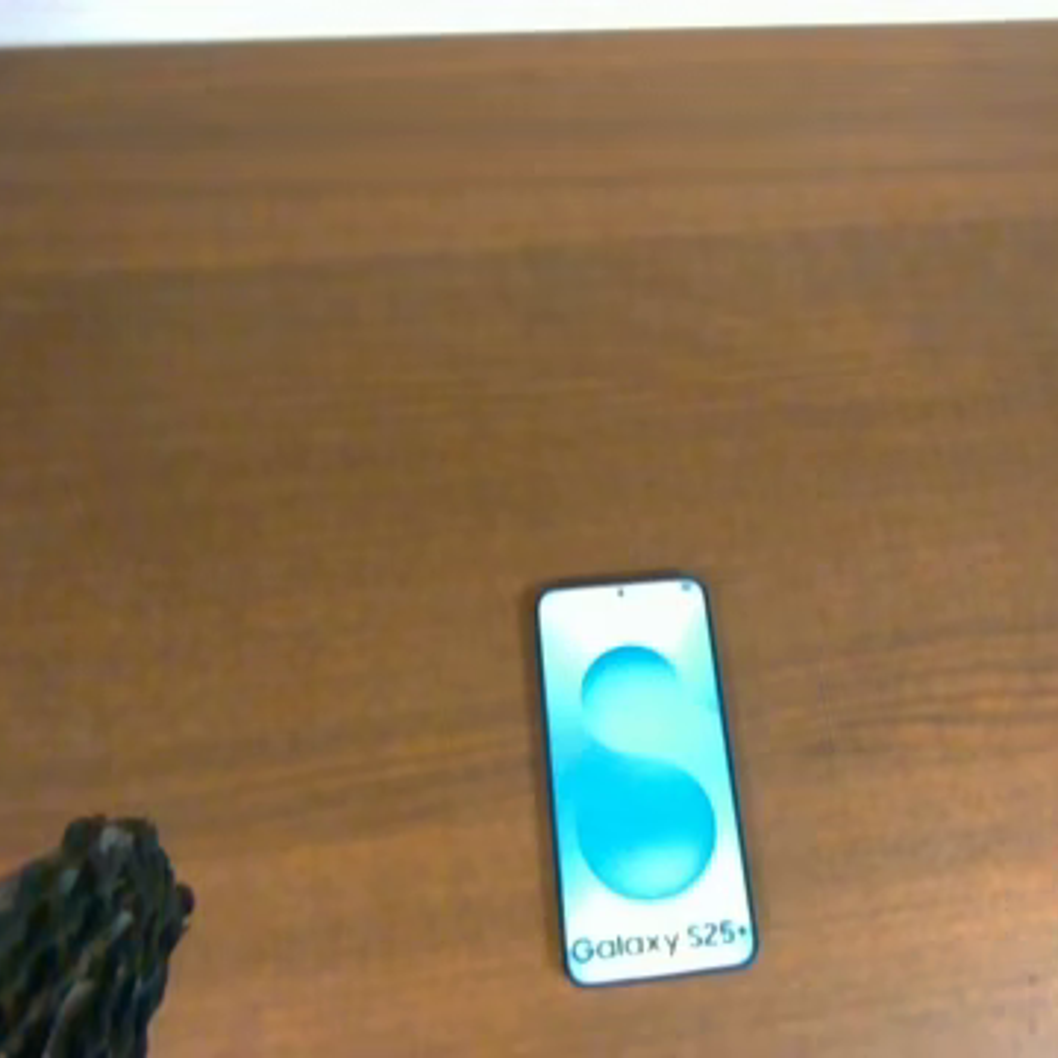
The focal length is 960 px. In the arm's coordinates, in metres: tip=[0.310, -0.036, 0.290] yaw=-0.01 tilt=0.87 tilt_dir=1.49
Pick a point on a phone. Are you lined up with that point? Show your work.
Phone: at (645, 806)
Where the gripper would land if lowered vertically: (554, 927)
Gap right in the picture ≈ 0.035 m
Gap up in the picture ≈ 0.046 m
Picture right, in the arm's axes = (cos(yaw), sin(yaw)) = (cos(-0.01), sin(-0.01)) = (1.000, -0.010)
Picture up, in the arm's axes = (-sin(yaw), cos(yaw)) = (0.010, 1.000)
Move = gap right × picture right + gap up × picture up = 0.035 × (1.000, -0.010) + 0.046 × (0.010, 1.000) = (0.035, 0.046) m
Goal = tip + move = (0.310, -0.036) + (0.035, 0.046) = (0.345, 0.010) m
Length of the move = √(0.035² + 0.046²) = 0.058 m
Lined up (within 0.02 m)? 0.058 ≥ 0.02, so no
